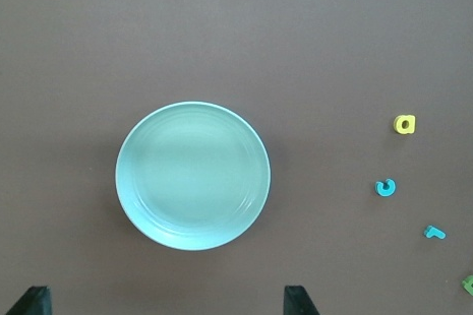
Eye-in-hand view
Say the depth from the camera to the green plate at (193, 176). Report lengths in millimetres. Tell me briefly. It's about 526 millimetres away.
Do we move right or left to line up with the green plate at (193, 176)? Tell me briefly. My answer: right.
